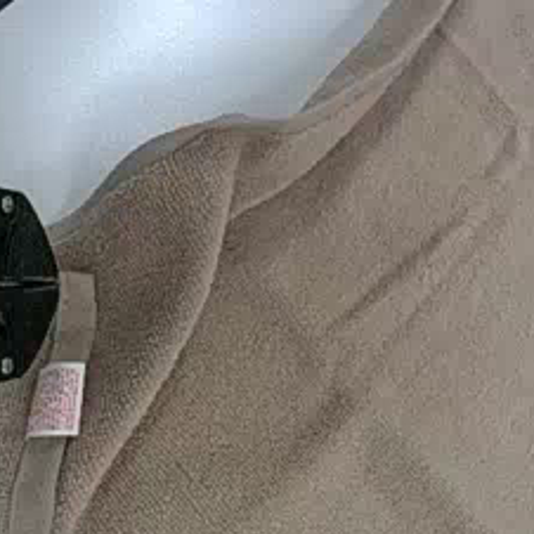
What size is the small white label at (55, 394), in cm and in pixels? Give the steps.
Real size ≈ 2.7 cm
Opposite edges: (52, 435), (59, 362)
Apparent size = √((59 − 52)² + (435 − 362)²) = 73 px
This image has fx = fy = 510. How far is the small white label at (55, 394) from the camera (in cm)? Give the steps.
Depth = focal length × real size ÷ apparent size = 510 × 2.7 ÷ 73 = 18.9 cm
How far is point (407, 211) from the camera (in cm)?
27.4
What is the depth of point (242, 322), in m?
0.24
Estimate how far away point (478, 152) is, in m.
0.30
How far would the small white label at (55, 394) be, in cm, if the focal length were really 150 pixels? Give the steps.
Depth = focal length × real size ÷ apparent size = 150 × 2.7 ÷ 73 = 5.5 cm
